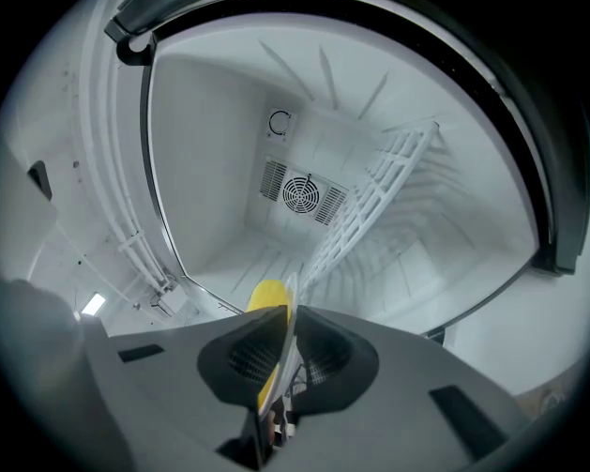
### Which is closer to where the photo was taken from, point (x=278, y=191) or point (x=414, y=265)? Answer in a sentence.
Point (x=414, y=265) is in front.

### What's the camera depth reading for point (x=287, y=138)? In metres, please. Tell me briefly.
0.242 meters from the camera.

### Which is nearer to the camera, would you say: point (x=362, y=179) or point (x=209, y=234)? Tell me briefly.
Looks like point (x=362, y=179).

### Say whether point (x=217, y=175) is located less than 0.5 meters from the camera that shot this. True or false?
True.

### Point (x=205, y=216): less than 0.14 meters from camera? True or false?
False.

